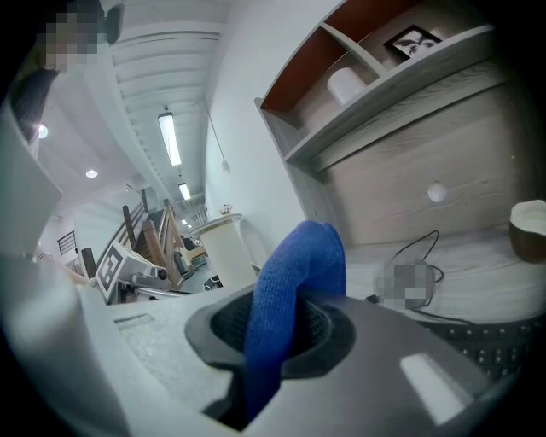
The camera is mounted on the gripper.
1. The spot at pixel [159, 215] and the spot at pixel [252, 152]: which one is nearer to the camera?
(a) the spot at pixel [159, 215]
(b) the spot at pixel [252, 152]
b
2. does the spot at pixel [310, 138] exceed 10 cm in distance from the camera
(a) No
(b) Yes
b
3. Estimate how far from the lens the spot at pixel [346, 107] is.
(a) 8.1 cm
(b) 17.5 cm
(c) 11.9 cm
b
4. How far does the camera sit from the spot at pixel [357, 249]?
(a) 21.0 cm
(b) 12.2 cm
(c) 36.0 cm
(d) 62.0 cm
c
5. Does the spot at pixel [299, 278] appear deeper in the image than the spot at pixel [286, 112]?
(a) Yes
(b) No
b
6. Distance of the spot at pixel [252, 152] relative to the spot at pixel [159, 215]?
(a) 255.2 cm
(b) 508.2 cm
(c) 360.1 cm
c
